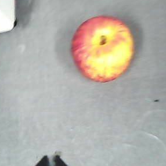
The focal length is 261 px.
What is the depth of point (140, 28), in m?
0.355
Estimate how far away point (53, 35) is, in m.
0.396
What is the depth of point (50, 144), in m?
0.358
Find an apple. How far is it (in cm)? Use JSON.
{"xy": [103, 48], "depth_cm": 29.8}
